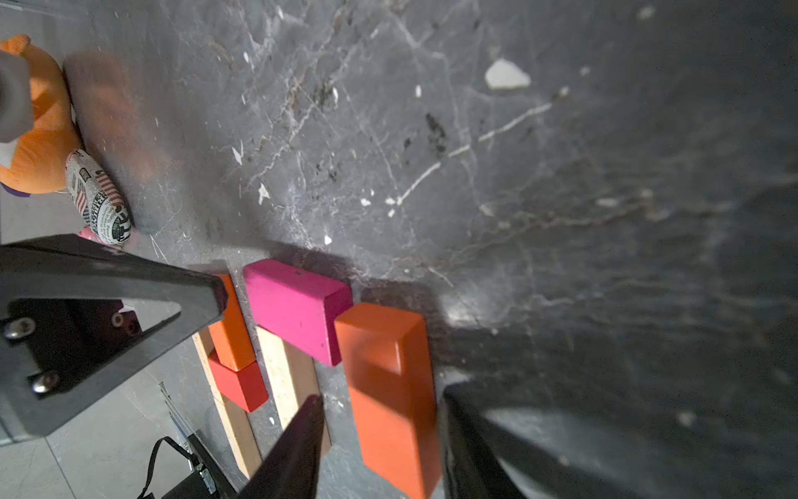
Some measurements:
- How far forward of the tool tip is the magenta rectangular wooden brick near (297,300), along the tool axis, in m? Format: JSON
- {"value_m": 0.03}
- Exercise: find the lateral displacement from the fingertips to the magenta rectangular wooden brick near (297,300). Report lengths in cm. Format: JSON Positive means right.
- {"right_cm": -4}
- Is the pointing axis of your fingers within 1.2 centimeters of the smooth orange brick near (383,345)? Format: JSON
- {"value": false}
